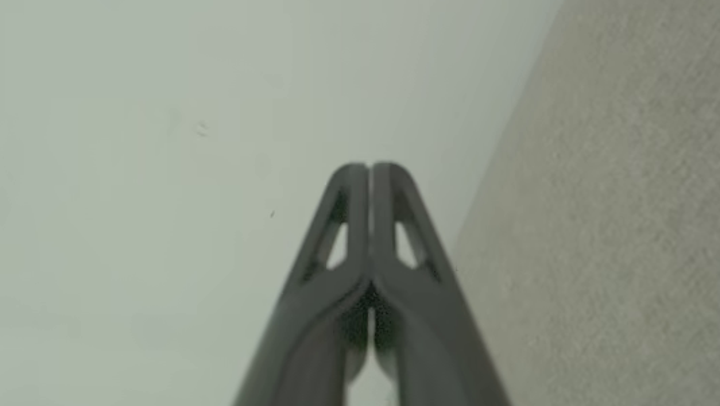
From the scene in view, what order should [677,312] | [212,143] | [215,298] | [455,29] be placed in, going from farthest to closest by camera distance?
[215,298], [212,143], [455,29], [677,312]

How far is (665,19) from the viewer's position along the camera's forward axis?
26.6 centimetres

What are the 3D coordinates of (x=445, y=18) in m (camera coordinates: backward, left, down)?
(-0.604, -0.080, -0.175)

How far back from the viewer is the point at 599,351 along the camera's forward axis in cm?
27.9

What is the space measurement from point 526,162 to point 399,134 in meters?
0.305

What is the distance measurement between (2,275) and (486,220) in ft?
2.313

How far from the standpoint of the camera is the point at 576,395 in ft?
0.959

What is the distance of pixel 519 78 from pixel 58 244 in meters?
0.599

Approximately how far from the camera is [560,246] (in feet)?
1.084

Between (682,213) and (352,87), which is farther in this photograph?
(352,87)

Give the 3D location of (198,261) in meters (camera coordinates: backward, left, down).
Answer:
(-0.842, 0.205, 0.070)

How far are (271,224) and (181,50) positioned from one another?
0.242m

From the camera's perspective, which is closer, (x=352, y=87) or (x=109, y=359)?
(x=352, y=87)

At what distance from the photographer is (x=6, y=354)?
38.93 inches

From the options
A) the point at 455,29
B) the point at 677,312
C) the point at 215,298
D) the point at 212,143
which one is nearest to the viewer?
the point at 677,312

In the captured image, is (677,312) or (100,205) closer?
(677,312)

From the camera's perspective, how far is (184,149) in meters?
0.727

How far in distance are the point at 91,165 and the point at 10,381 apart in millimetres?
484

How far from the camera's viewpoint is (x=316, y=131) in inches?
27.57

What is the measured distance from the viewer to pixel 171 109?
0.693 metres

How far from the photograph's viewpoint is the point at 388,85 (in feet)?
2.152

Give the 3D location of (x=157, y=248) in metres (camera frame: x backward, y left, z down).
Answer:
(-0.833, 0.255, 0.054)

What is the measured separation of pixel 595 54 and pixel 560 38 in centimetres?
6.3
